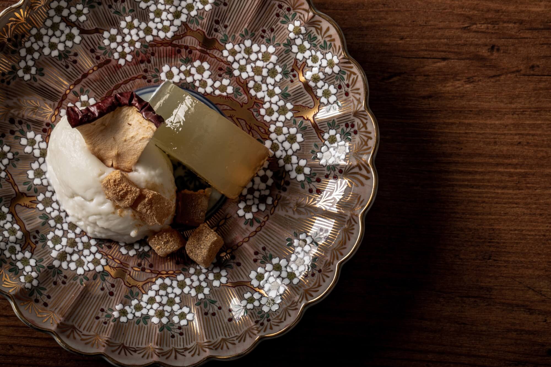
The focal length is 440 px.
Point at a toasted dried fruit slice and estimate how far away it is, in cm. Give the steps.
Location: (116, 128)
Endpoints: (70, 125), (154, 130)
Apparent span = sqrt((154 - 70)**2 + (130 - 125)**2) = 84 px
Physical span ~ 4.0 cm
Depth = focal length * physical span / apparent span = 440 * 4.0 / 84 = 21.0 cm
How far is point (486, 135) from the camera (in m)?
0.251
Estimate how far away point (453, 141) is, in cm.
25.1
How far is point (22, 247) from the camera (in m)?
0.232
